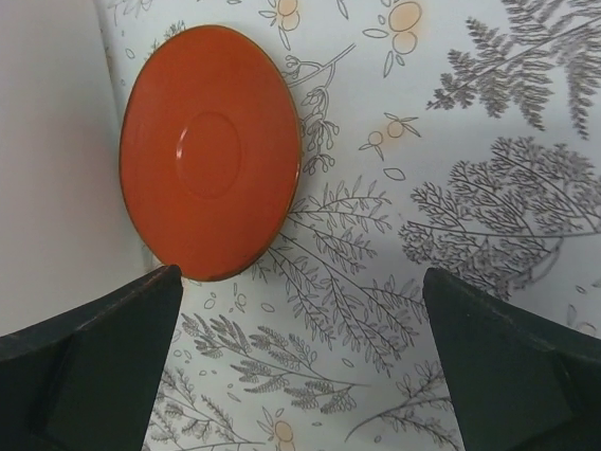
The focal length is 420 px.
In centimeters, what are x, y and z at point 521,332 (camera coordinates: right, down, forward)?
(4.7, 2.3, 8.7)

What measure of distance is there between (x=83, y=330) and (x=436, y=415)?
13.4 centimetres

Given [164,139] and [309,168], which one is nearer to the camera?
[309,168]

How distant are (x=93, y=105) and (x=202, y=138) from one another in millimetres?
76

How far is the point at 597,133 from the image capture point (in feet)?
0.422

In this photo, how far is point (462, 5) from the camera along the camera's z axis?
148 millimetres

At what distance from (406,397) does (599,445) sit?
111 mm

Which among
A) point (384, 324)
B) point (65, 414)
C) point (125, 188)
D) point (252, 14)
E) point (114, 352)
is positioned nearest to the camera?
point (65, 414)

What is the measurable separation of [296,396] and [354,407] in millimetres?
31

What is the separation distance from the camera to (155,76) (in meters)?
0.214

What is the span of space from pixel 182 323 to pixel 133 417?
12.8 centimetres

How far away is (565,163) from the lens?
134 millimetres

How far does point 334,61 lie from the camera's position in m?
0.177

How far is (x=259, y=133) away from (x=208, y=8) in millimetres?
85

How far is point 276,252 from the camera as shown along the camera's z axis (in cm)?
19.9

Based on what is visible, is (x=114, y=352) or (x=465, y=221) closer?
(x=114, y=352)

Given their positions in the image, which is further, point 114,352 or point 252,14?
point 252,14

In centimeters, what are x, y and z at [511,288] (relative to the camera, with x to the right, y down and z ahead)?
(7.4, 2.2, 14.4)

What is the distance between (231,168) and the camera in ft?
0.642

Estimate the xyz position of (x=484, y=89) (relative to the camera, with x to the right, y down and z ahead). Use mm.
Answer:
(65, -48, 146)

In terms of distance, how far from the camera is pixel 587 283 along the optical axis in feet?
0.433

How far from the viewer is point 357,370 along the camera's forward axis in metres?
0.179

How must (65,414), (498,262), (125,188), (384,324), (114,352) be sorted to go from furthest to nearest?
(125,188)
(384,324)
(498,262)
(114,352)
(65,414)
